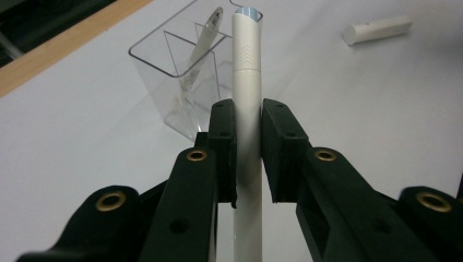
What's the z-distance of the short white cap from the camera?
Approximately 32.3 cm.
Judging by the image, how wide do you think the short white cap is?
That'd be about 2.4 cm.
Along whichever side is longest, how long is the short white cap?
I'd say 9.5 cm.
